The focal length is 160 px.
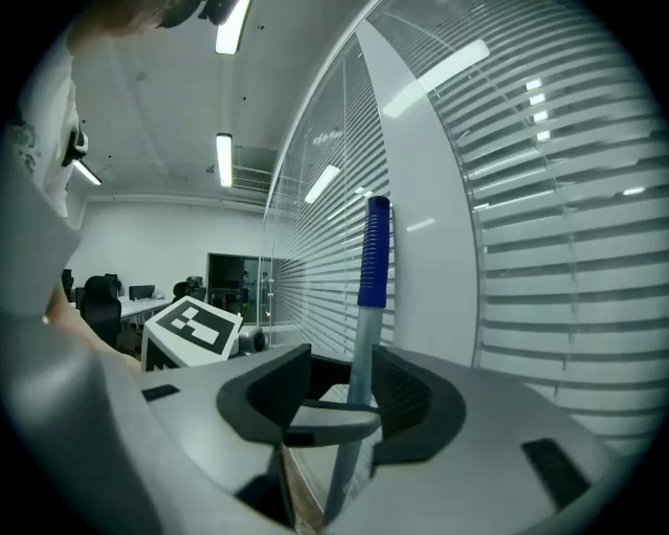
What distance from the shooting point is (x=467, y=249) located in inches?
5.47

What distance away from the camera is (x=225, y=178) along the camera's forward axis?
229.8 cm

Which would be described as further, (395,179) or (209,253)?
(209,253)

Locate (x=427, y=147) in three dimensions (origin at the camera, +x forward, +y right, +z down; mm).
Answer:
(178, 135, -177)

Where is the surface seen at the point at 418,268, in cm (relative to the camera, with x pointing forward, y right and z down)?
(19.2, 10.9, 0.1)

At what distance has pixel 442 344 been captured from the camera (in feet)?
0.496

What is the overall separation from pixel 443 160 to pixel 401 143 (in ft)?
0.326

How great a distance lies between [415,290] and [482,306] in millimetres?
84

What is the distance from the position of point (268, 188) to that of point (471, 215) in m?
4.209

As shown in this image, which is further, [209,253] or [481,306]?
[209,253]

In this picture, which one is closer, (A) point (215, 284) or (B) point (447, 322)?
(B) point (447, 322)

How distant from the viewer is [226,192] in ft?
10.803

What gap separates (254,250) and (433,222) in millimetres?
4341

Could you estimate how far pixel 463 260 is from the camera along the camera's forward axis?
0.467 feet

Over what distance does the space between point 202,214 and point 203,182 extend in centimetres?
78.1

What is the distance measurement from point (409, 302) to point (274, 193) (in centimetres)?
231.3

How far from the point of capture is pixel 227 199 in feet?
10.820

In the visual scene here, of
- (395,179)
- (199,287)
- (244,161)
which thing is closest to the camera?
(395,179)

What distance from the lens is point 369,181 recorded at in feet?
1.022

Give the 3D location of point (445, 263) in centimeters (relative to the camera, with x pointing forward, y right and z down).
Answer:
(16.0, 12.8, -0.5)

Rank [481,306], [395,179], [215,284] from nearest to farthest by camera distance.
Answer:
[481,306], [395,179], [215,284]

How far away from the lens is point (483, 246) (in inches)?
4.94

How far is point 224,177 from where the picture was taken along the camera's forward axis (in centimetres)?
226.4
